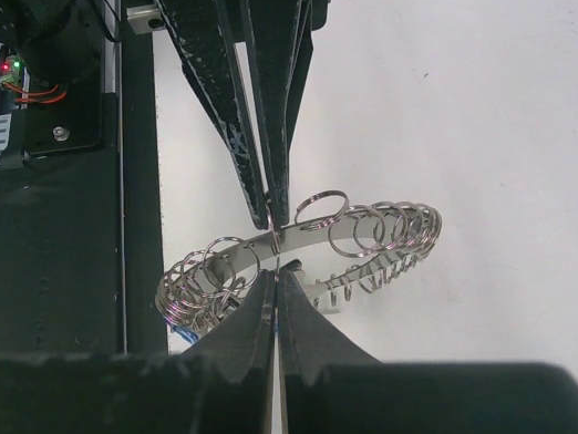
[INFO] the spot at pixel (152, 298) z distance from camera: 13.5 in
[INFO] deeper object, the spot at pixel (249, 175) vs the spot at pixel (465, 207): the spot at pixel (465, 207)
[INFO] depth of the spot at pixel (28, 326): 12.9 in
